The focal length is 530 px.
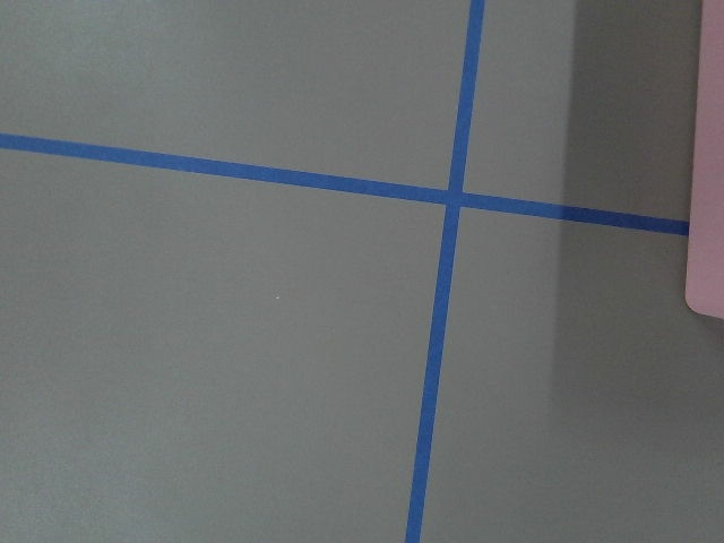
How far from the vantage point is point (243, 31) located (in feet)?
1.187

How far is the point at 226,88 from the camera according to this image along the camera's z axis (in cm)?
36.1

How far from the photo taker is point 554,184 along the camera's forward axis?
1.196 feet

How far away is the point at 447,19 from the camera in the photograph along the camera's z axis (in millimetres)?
365

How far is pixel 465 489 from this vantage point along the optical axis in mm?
360

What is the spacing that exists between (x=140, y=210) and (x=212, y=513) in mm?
211

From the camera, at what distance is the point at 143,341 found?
0.358 meters

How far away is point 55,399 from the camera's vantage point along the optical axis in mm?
356

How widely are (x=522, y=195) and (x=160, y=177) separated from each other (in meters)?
0.249

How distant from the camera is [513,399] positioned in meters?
0.362

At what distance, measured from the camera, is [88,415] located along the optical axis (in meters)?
0.356

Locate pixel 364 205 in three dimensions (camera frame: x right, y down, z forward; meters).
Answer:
(0.002, -0.048, 0.362)

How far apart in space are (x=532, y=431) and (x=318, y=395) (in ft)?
0.489

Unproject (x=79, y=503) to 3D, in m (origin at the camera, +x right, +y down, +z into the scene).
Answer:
(-0.192, 0.155, 0.355)

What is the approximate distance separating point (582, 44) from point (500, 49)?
0.188ft

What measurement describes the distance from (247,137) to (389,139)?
9.8 centimetres

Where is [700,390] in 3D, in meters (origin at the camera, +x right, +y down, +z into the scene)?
(0.235, 0.081, 0.364)

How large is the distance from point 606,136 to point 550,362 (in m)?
0.162
